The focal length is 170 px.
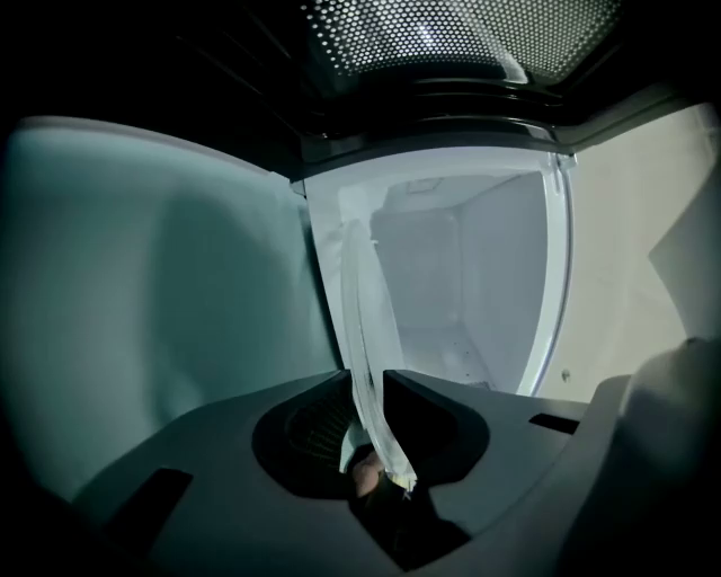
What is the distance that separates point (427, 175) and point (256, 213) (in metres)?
0.127

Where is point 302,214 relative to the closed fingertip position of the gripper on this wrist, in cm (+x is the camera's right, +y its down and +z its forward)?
(-6.5, -12.1, 3.8)

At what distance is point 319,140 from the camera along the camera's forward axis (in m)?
0.080

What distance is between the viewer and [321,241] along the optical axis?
142mm

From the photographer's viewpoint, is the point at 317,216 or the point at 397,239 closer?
the point at 317,216

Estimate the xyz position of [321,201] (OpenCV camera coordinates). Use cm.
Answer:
(-3.5, -7.1, 13.1)

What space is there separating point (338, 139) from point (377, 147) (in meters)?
0.025

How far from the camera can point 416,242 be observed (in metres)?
0.354

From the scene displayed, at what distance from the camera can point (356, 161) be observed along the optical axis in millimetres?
101

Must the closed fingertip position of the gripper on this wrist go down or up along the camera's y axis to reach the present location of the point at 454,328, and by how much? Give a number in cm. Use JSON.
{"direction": "down", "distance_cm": 4.4}

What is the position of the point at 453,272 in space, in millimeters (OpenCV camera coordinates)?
(197, -31, 350)

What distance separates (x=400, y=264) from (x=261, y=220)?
0.307 meters

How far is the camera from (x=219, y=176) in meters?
0.072

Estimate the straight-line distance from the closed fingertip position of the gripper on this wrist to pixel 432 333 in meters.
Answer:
0.303

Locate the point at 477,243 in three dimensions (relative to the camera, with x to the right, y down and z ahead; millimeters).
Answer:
(211, -79, 280)

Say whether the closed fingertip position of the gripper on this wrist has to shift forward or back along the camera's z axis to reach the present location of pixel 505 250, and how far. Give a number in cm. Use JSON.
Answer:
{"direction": "forward", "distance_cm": 10.1}

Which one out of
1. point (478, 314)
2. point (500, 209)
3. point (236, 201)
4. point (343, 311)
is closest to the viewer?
point (236, 201)

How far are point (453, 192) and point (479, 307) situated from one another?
0.219 metres

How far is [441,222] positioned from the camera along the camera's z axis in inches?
12.96

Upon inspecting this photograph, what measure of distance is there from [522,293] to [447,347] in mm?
184

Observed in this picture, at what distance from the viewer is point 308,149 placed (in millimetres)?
85

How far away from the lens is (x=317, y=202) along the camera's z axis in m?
0.131

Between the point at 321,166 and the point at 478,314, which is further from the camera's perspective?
the point at 478,314

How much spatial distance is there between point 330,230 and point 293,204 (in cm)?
4.2

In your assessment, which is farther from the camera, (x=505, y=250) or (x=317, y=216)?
(x=505, y=250)

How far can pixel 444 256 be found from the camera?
34.7 cm

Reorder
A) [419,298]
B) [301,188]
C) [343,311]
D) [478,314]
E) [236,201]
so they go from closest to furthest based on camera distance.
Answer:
[236,201] < [301,188] < [343,311] < [478,314] < [419,298]
